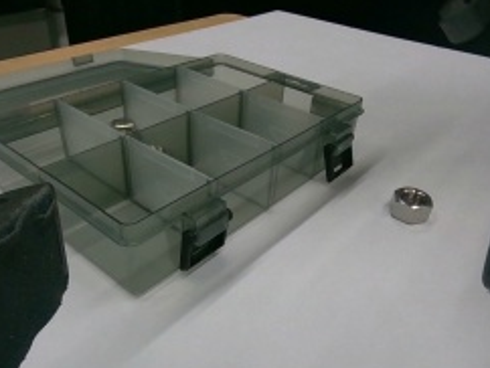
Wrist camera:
Question: is the nut at 410,205 thinner than 4 centimetres across
Write 1 for yes and 0 for no.
Answer: 1

Question: I want to know how far the nut at 410,205 is from the camera. Give it in cm. Roughly is fine. Spell it out.
Answer: twenty-five centimetres

